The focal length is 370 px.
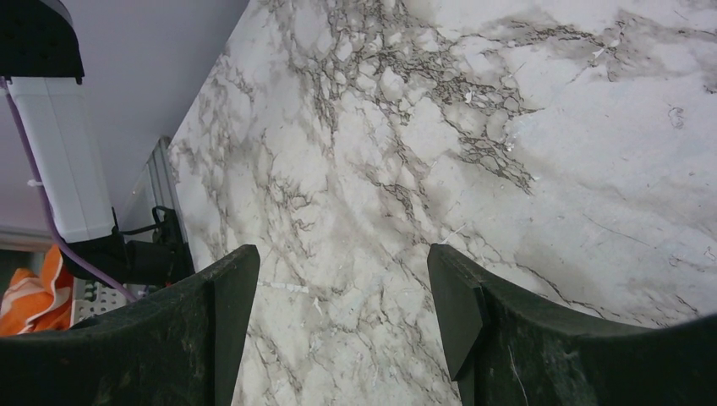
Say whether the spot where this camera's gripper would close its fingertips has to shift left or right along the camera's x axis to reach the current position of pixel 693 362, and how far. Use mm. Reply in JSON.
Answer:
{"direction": "right", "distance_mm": 41}

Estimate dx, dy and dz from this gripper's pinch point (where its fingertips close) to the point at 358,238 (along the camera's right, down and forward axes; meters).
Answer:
(0.005, 0.011, 0.175)

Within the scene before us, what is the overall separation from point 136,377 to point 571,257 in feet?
0.723

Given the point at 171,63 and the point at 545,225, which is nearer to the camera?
the point at 545,225

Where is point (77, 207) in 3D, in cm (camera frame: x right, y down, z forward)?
(-32.7, 0.2, 41.7)

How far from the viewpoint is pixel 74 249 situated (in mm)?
433

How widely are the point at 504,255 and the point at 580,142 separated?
3.30 inches

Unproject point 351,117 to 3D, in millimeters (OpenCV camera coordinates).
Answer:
(-10, -87, 364)

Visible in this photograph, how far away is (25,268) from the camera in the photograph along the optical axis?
29.40 inches

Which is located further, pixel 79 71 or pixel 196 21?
pixel 196 21

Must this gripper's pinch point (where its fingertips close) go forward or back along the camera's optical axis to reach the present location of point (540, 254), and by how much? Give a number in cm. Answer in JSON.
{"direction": "forward", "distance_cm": 7.5}

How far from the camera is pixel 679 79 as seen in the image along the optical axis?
197 millimetres

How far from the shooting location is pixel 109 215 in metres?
0.447

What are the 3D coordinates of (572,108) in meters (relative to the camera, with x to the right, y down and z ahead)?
(0.134, -0.061, 0.229)

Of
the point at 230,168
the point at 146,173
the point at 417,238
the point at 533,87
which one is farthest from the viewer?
the point at 146,173

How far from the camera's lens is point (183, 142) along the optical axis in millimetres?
638

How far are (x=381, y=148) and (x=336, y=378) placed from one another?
20.2 cm

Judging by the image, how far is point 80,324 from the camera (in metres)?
0.073

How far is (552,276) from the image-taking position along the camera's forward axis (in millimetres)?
218

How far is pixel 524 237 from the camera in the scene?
233 millimetres

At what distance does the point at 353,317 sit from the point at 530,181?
176mm

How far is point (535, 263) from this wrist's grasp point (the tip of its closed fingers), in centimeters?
13.8

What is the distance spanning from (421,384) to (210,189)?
16.05 inches

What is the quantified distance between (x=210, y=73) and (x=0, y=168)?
1.301 feet

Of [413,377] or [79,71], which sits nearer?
[413,377]

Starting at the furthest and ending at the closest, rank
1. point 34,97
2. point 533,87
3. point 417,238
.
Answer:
point 34,97 > point 417,238 > point 533,87

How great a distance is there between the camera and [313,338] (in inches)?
13.21
